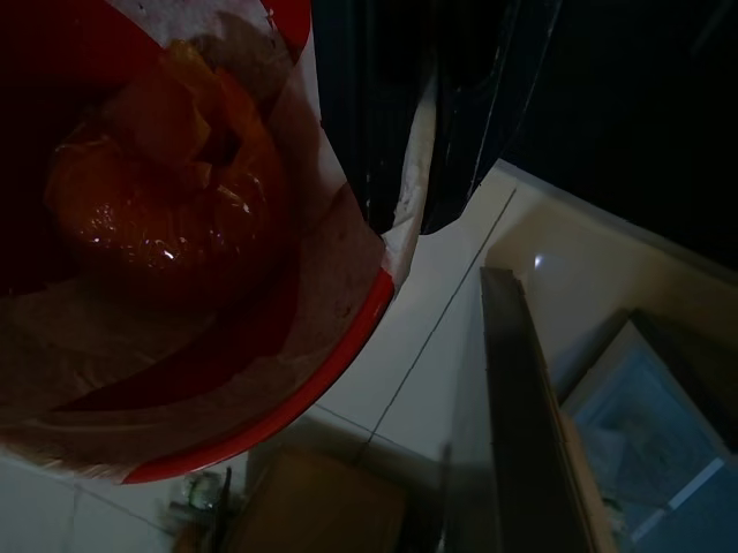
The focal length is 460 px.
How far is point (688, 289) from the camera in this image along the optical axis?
30.55 inches

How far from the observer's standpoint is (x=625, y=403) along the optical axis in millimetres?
717

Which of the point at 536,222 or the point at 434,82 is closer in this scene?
the point at 434,82

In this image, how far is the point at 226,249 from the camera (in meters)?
0.20

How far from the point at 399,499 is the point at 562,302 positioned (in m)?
0.49

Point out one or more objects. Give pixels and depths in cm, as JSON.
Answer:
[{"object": "red-rimmed plastic bag", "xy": [173, 252], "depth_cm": 19.7}]

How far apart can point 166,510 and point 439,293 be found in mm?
872

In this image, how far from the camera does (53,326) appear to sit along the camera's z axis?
7.99 inches

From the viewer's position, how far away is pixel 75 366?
0.19 m

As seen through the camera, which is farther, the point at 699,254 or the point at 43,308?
the point at 699,254

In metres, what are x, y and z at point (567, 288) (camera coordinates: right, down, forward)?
(0.342, 0.008, 0.790)

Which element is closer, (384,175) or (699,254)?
(384,175)

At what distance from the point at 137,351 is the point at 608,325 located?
797mm

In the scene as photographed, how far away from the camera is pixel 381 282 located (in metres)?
0.09

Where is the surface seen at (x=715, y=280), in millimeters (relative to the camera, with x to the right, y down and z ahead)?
(585, -6, 768)

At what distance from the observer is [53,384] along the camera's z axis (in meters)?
0.17

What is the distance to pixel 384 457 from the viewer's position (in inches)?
38.36

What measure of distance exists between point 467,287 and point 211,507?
2.574 feet
